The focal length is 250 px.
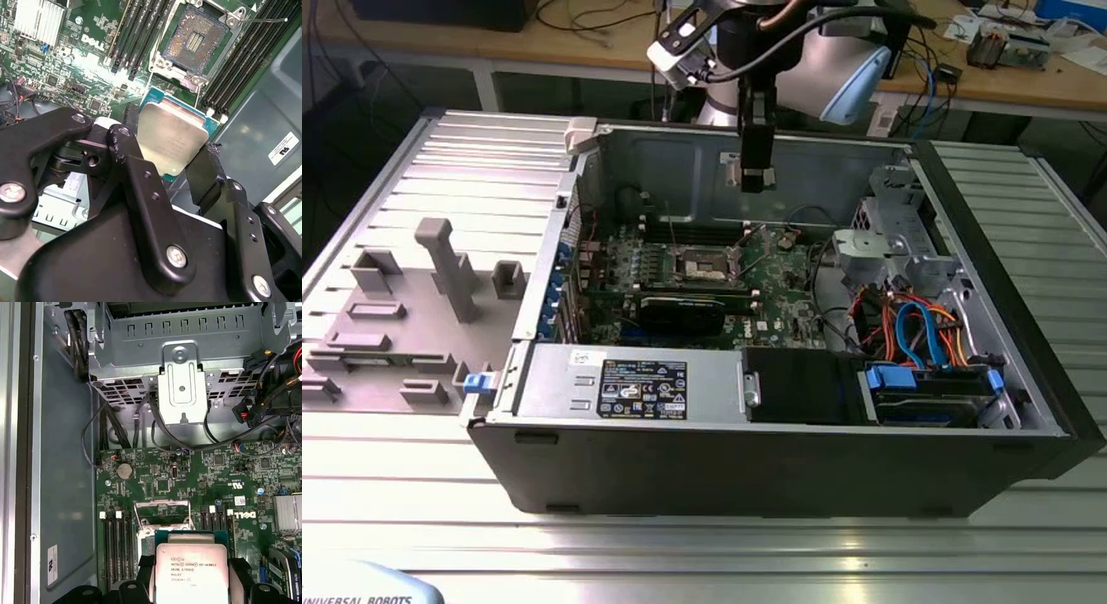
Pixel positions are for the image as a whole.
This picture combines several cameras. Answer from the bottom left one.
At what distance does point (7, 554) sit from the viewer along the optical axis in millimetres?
361

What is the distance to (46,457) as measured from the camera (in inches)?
8.08

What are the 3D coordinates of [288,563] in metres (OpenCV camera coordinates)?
(0.134, 0.108, 0.234)

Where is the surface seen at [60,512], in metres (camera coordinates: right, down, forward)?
(-0.084, 0.055, 0.232)

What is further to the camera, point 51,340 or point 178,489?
point 178,489

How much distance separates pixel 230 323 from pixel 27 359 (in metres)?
0.196

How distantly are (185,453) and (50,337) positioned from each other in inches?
7.60

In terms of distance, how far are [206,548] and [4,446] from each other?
13.79 inches

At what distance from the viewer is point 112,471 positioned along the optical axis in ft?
1.086

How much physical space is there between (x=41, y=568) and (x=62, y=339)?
20.7cm

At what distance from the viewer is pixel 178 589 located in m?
0.138

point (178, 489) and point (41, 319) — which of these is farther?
point (178, 489)

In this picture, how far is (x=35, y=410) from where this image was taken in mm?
192

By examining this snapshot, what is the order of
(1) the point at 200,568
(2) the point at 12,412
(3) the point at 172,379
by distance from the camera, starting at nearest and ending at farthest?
1. (1) the point at 200,568
2. (3) the point at 172,379
3. (2) the point at 12,412

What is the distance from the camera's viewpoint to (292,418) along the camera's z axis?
0.981 feet

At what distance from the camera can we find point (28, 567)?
0.581 feet

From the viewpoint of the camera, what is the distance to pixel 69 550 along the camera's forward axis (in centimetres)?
24.8

